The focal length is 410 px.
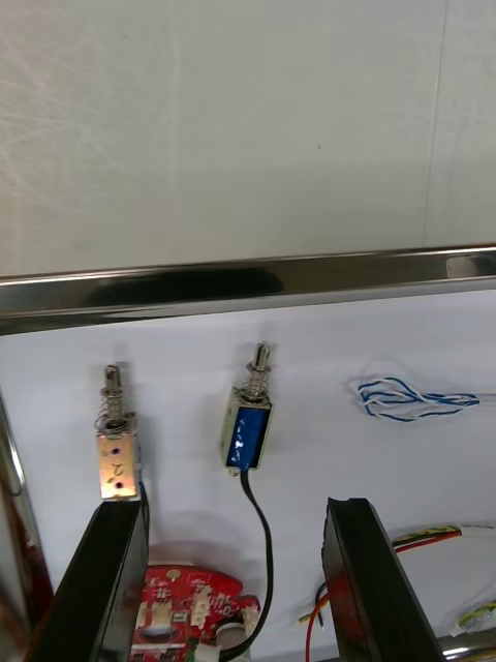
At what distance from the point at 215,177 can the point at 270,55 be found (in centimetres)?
4.4

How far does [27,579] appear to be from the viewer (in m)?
0.17

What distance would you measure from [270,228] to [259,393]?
6.5 cm

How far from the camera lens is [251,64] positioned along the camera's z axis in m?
0.14

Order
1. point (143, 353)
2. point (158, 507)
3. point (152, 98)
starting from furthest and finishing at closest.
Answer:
point (158, 507) > point (143, 353) > point (152, 98)

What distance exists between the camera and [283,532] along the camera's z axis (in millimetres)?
194

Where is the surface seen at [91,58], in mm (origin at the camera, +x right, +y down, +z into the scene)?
(-47, -84, 128)

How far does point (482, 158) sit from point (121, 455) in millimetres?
180

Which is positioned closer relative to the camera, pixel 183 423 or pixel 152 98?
pixel 152 98

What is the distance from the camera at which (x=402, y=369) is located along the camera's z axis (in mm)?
177

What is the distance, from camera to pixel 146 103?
134 millimetres

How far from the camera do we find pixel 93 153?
0.14 meters

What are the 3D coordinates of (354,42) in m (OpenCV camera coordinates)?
(0.040, -0.096, 0.138)

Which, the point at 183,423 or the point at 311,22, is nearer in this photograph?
the point at 311,22

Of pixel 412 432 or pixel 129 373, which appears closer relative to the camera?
pixel 129 373

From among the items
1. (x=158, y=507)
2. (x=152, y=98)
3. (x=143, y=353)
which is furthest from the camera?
(x=158, y=507)

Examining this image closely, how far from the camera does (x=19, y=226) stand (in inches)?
5.47

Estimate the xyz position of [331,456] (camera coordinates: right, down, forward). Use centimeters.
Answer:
(4.2, 6.2, 18.5)

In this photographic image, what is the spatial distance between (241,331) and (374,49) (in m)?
0.11

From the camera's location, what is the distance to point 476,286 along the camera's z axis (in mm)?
169

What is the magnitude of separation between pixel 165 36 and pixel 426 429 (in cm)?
19.0

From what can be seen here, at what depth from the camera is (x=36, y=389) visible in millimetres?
154

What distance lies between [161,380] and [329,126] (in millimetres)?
114
